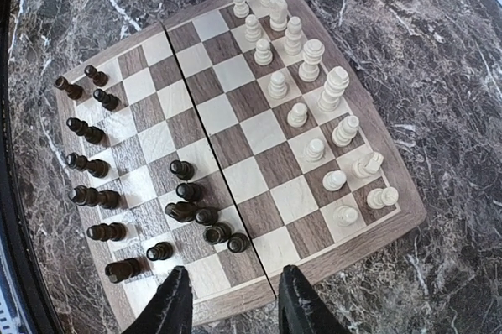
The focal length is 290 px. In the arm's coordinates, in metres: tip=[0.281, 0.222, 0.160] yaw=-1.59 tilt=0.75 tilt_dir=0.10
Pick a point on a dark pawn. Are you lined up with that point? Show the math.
Dark pawn: at (75, 91)
Spot straight below the gripper: (253, 246)
Offset right in the image ≈ -0.182 m
Offset up in the image ≈ 0.143 m
Image right, in the arm's axes = (cos(yaw), sin(yaw)) = (cos(-1.59), sin(-1.59)) = (-0.019, -1.000)
Image up, in the arm's axes = (-sin(yaw), cos(yaw)) = (1.000, -0.019)
Move = offset right * image right + offset up * image up = -0.182 * (-0.019, -1.000) + 0.143 * (1.000, -0.019) = (0.146, 0.179) m
New position = tip + move = (0.281, 0.222) + (0.146, 0.179) = (0.427, 0.401) m
Length of the move = sqrt(0.146^2 + 0.179^2) = 0.231 m
Lined up (within 0.02 m)? 0.231 >= 0.02, so no
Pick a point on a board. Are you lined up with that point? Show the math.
Board: at (188, 82)
Spot straight below the gripper: (253, 246)
Offset right in the image ≈ -0.057 m
Offset up in the image ≈ 0.143 m
Image right, in the arm's axes = (cos(yaw), sin(yaw)) = (cos(-1.59), sin(-1.59)) = (-0.019, -1.000)
Image up, in the arm's axes = (-sin(yaw), cos(yaw)) = (1.000, -0.019)
Move = offset right * image right + offset up * image up = -0.057 * (-0.019, -1.000) + 0.143 * (1.000, -0.019) = (0.144, 0.054) m
New position = tip + move = (0.281, 0.222) + (0.144, 0.054) = (0.425, 0.276) m
Length of the move = sqrt(0.144^2 + 0.054^2) = 0.154 m
Lined up (within 0.02 m)? 0.154 >= 0.02, so no
